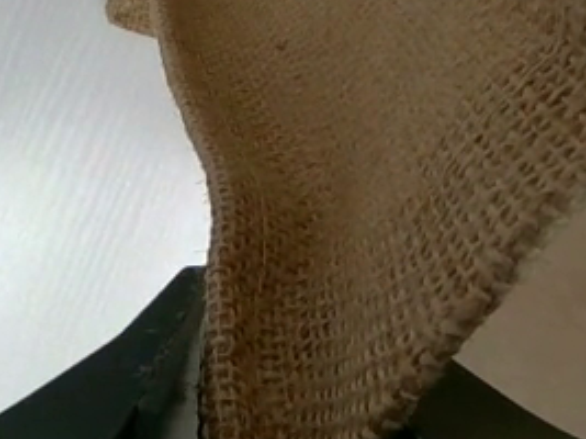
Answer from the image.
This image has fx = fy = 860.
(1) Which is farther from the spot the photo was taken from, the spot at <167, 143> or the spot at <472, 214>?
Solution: the spot at <167, 143>
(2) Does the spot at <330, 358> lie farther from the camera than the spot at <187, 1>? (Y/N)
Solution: N
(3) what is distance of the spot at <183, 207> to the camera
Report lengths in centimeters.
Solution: 32.6 centimetres
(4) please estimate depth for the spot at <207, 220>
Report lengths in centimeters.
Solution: 33.0 centimetres
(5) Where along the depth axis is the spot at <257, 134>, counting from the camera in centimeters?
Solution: 14.5 centimetres
